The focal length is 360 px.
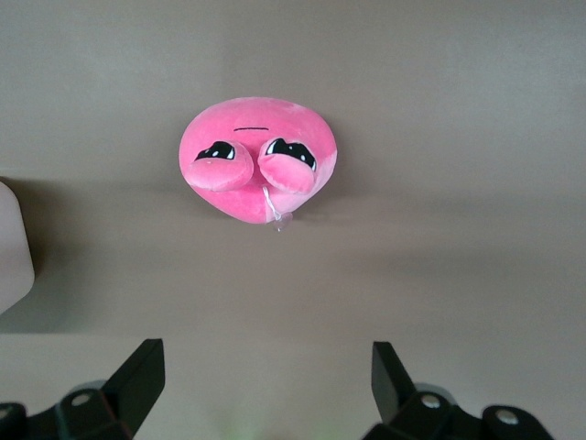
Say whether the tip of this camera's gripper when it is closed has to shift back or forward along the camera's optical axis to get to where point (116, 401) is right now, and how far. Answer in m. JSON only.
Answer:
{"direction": "back", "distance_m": 0.050}

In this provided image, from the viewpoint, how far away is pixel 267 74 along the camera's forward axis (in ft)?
1.544

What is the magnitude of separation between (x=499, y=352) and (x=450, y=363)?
3.16 inches

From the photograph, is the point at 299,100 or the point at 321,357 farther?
the point at 321,357

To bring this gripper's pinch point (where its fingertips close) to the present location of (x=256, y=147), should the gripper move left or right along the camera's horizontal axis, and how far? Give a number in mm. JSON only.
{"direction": "left", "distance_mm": 27}

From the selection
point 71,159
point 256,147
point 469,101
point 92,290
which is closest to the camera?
point 256,147

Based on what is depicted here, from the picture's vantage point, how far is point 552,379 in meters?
0.591

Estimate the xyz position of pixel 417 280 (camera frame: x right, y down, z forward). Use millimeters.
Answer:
(190, 91, 547)

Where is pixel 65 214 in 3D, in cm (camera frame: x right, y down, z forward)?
(-34.8, -1.0, 53.2)

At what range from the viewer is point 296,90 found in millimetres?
475

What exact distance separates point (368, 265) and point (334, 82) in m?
0.269

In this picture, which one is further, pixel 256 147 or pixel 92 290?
pixel 92 290

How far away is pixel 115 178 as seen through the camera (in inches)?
20.27

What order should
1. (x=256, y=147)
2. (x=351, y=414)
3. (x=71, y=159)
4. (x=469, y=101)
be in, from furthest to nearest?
(x=351, y=414)
(x=71, y=159)
(x=469, y=101)
(x=256, y=147)

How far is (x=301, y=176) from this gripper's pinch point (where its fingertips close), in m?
0.180

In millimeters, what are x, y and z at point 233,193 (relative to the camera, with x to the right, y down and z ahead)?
(-63, -28, 364)

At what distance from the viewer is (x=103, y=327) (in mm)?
586

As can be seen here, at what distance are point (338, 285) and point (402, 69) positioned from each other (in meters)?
0.322

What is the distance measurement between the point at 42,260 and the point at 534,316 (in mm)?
786

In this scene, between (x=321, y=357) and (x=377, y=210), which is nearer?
(x=377, y=210)

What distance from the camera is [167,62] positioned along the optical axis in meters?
0.469

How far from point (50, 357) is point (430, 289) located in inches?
25.50

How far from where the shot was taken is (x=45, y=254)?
55.2cm

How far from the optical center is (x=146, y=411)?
0.133 metres

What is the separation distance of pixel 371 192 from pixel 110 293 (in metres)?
0.441

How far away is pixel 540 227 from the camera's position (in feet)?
1.706

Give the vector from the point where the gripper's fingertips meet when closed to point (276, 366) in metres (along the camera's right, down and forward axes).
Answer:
(-0.020, 0.185, 0.434)
